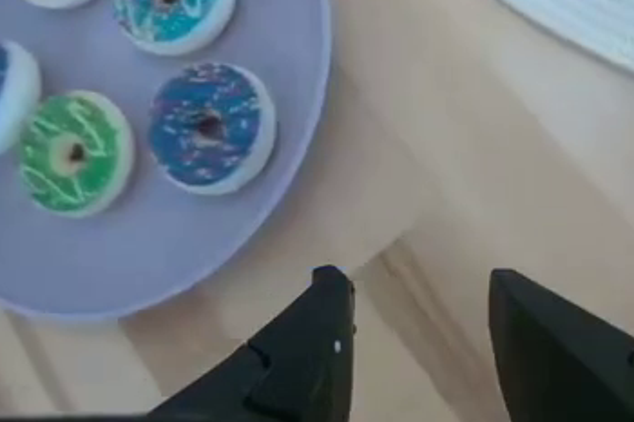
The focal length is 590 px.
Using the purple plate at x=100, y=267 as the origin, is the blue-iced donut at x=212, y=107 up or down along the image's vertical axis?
up
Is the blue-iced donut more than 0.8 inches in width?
yes
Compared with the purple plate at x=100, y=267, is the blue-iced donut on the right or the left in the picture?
right
